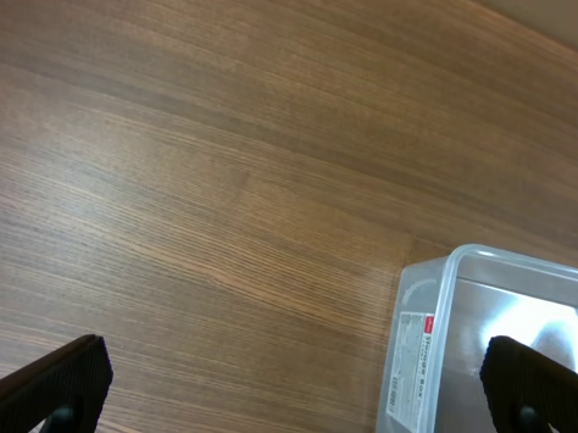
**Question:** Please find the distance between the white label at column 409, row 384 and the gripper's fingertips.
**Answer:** About 0.221 m

